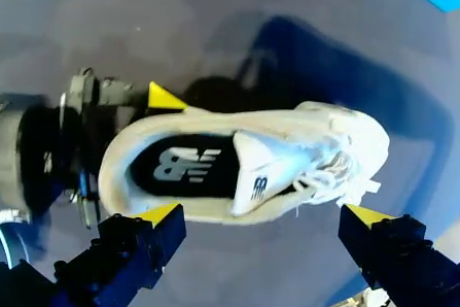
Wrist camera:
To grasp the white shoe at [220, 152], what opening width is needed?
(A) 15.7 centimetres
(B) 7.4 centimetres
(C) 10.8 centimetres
(B)
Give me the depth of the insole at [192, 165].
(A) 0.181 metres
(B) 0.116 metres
(A)
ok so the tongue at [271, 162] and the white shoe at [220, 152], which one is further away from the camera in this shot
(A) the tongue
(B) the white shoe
(B)
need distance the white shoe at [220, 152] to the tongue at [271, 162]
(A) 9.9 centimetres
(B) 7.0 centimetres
(B)
